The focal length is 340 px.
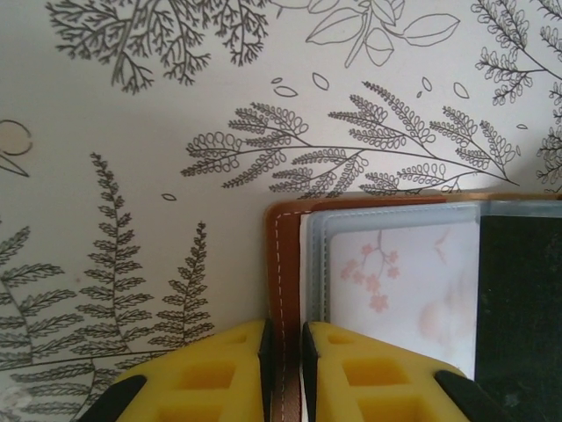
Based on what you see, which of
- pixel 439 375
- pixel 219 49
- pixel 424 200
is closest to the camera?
pixel 439 375

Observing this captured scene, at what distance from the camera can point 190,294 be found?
0.087 m

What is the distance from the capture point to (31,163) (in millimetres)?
72

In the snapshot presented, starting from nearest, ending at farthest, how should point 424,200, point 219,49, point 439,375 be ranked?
1. point 439,375
2. point 219,49
3. point 424,200

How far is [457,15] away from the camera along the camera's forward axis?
0.334 ft

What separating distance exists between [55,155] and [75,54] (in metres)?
0.022

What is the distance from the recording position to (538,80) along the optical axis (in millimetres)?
116

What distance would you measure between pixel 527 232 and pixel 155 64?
12.5cm

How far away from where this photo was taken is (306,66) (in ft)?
0.292

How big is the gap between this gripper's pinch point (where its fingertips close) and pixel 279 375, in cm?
1.1

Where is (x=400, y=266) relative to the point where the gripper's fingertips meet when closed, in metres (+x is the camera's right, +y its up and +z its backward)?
(0.033, 0.018, -0.008)

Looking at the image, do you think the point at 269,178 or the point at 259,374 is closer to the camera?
the point at 259,374

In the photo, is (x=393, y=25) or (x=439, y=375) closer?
(x=439, y=375)

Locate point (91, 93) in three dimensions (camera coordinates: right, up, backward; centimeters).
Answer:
(-4.2, 2.6, -7.4)

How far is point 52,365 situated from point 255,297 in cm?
5.0

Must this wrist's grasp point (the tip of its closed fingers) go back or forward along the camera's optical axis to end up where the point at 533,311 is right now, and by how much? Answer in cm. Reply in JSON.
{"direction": "forward", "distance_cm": 2.6}

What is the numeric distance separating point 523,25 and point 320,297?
0.109 m

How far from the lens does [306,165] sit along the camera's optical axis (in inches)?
3.64

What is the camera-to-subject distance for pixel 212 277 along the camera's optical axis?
0.088 m

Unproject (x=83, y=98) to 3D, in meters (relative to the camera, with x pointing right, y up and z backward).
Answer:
(-0.044, 0.025, -0.074)

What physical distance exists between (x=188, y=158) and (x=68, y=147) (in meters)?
0.025

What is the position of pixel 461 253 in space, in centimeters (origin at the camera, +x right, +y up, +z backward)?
(5.6, -1.3, -10.8)

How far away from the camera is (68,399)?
0.265ft

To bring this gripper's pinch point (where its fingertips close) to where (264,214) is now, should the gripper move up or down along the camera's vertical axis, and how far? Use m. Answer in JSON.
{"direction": "up", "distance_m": 0.033}

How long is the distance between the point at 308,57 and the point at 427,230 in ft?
0.199

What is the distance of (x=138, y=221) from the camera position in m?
0.081

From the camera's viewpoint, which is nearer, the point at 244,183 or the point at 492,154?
the point at 244,183
